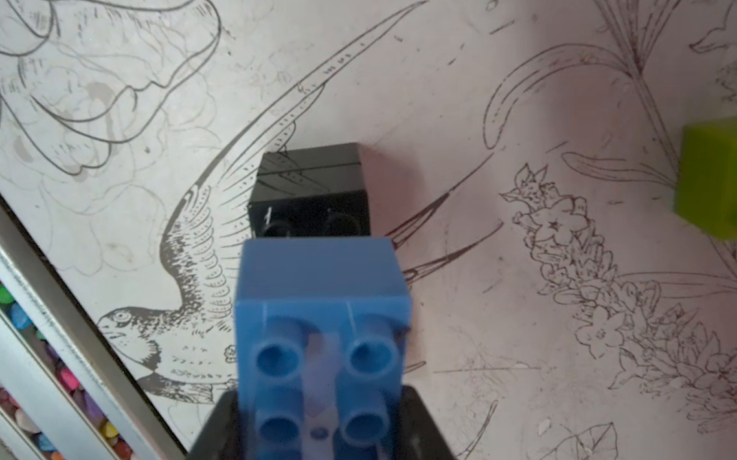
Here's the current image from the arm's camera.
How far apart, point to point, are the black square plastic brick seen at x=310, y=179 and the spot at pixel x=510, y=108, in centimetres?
It's about 7.1 centimetres.
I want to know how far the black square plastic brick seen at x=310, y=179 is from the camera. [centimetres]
About 12.4 centimetres.
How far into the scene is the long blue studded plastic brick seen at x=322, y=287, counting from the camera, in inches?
Roughly 3.2 inches from the viewpoint.
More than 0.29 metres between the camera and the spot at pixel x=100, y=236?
No
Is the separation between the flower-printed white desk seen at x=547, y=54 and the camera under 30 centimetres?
Yes
